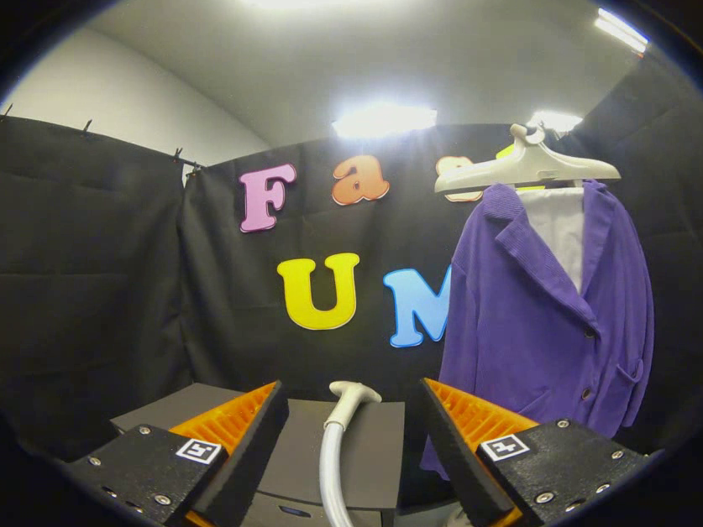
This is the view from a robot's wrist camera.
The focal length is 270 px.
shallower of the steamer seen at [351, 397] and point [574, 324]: point [574, 324]
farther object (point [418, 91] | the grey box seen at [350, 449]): point [418, 91]
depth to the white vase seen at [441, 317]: not visible
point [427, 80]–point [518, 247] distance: 197.9 cm
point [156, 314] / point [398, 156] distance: 115.8 cm
